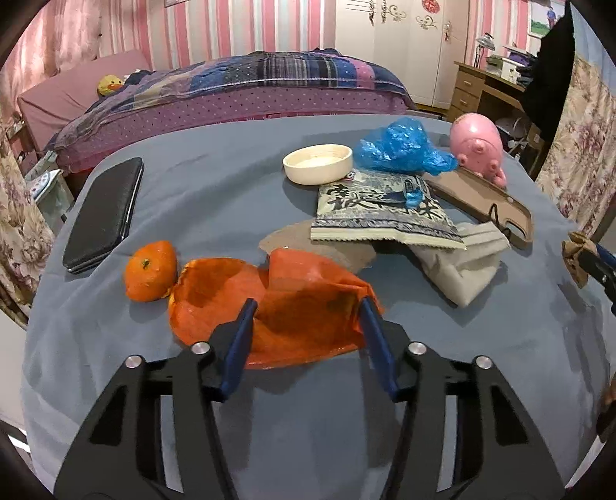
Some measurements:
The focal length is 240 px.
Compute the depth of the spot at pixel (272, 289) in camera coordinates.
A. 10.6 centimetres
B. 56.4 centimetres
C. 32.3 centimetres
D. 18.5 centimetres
A
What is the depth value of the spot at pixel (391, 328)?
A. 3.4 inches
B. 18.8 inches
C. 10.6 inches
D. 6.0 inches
A
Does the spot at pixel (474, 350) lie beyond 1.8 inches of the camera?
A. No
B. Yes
B
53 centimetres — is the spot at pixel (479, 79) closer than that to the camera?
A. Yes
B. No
B
